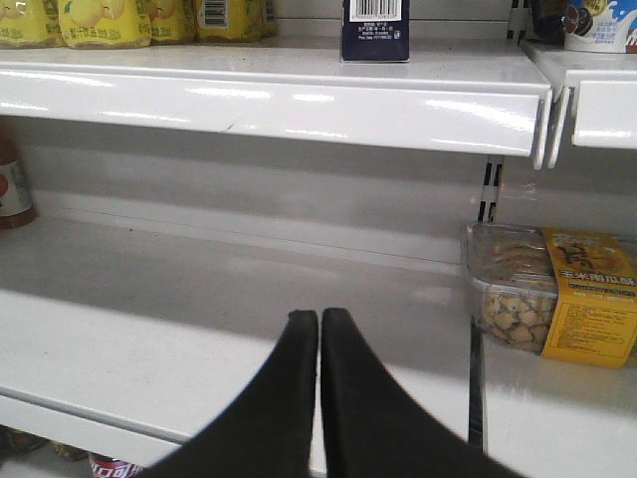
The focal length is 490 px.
> What distance is the point at column 418, row 329 from the camera at? Measure in cm. Roughly is fine. Number only.
56
> What distance is the point at column 593, row 36 from the camera at? Measure in cm. Roughly is fine. Number only.
34
> What distance is the point at column 426, row 132 from the camera at? Measure in cm. Roughly is fine. Number only.
26
